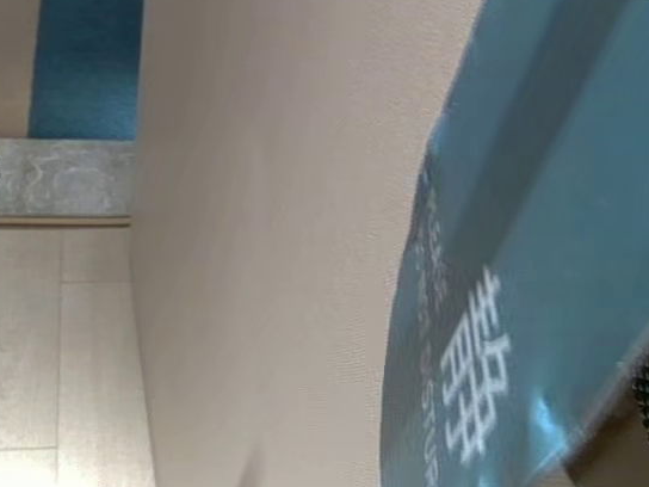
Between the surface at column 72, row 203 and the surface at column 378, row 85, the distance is four feet.
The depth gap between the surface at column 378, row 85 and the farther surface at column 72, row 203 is three feet.
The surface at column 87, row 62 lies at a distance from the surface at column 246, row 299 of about four feet.
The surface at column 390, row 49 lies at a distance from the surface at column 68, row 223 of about four feet.
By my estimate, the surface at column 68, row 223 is four feet from the camera.
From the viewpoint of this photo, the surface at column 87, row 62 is five feet away.
